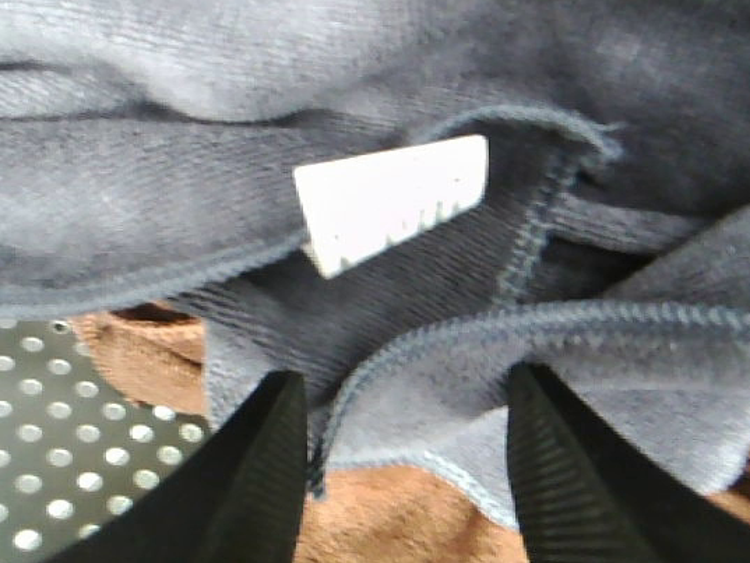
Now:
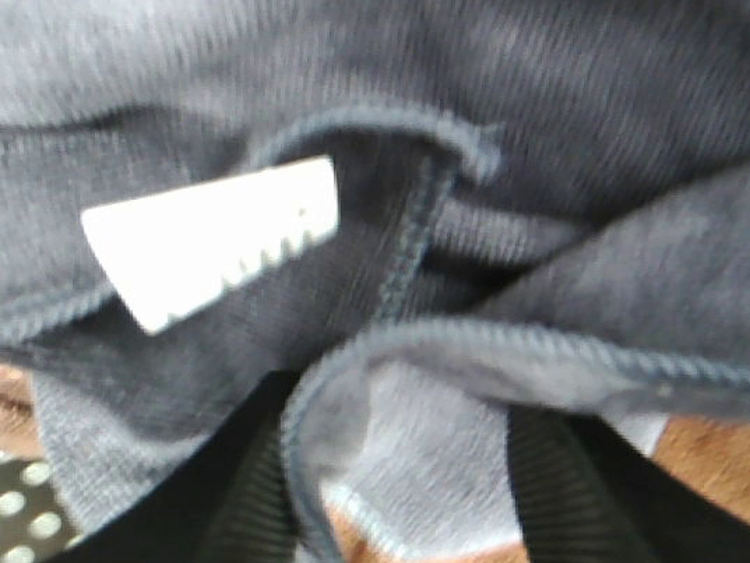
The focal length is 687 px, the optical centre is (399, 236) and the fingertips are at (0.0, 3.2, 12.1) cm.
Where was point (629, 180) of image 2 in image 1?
[742, 180]
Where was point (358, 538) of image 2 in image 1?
[470, 512]
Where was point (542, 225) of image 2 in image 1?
[656, 220]
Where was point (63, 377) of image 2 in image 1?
[229, 332]
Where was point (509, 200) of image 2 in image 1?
[625, 197]
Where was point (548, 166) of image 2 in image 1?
[664, 166]
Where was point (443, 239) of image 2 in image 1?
[564, 231]
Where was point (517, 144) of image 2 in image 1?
[636, 145]
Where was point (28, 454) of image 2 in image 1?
[191, 409]
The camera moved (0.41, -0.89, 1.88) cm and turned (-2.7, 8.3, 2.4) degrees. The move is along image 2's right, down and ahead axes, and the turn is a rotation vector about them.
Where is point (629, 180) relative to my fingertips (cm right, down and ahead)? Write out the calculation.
Match in image 1: (742, 180)
Lens distortion: small
With the camera's turn undone = (742, 180) rotated by (2.7, -8.3, -2.4) degrees = (624, 140)
Disparity in y = 140 - 180 = -40 px
Pixels from centre = 140 - 236 = -96 px
Depth = (focal length × move down - pixels from centre × move ahead) / disparity = (687 × (-0.89) - (-96) × 1.88) / (-40) = (-611.43 - (-180.48)) / (-40) = -430.95 / (-40) = 10.8 cm
Right of the camera = (x - centre x) × depth / focal length = (629 - 399) × 10.8 / 687 = 3.6 cm
Down from the camera = (y - centre y) × depth / focal length = (180 - 236) × 10.8 / 687 = -0.9 cm
From the fingertips = (right, down, depth) - fingertips = (3.6, -0.9, 10.8) - (0.0, 3.2, 12.1) = (3.6, -4.1, -1.3) cm
Would closing now pinch that exact spot? no
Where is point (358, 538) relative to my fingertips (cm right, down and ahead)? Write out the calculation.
Match in image 1: (470, 512)
Lens distortion: small
With the camera's turn undone = (470, 512) rotated by (2.7, -8.3, -2.4) degrees = (380, 473)
Disparity in y = 473 - 538 = -65 px
Pixels from centre = 473 - 236 = 237 px
Depth = (focal length × move down - pixels from centre × move ahead) / disparity = (687 × (-0.89) - 237 × 1.88) / (-65) = (-611.43 - 445.56) / (-65) = -1056.99 / (-65) = 16.3 cm
Right of the camera = (x - centre x) × depth / focal length = (358 - 399) × 16.3 / 687 = -1.0 cm
Down from the camera = (y - centre y) × depth / focal length = (538 - 236) × 16.3 / 687 = 7.2 cm
From the fingertips = (right, down, depth) - fingertips = (-1.0, 7.2, 16.3) - (0.0, 3.2, 12.1) = (-1.0, 4.0, 4.2) cm
Would closing now pinch that exact spot? no
